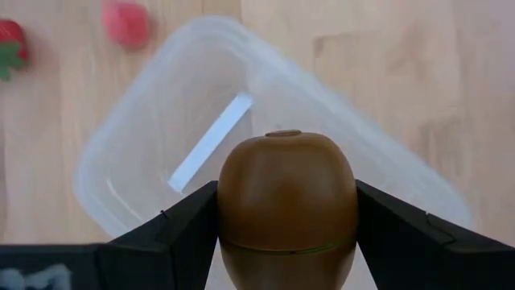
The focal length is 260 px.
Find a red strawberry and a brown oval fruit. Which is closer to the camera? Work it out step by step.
Red strawberry: at (13, 33), depth ≈ 18.3 cm
Brown oval fruit: at (288, 196), depth ≈ 7.8 cm
Depths: 7.8 < 18.3
Closer to the camera: brown oval fruit
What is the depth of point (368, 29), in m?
0.176
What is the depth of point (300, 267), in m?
0.077
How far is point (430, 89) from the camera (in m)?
0.171
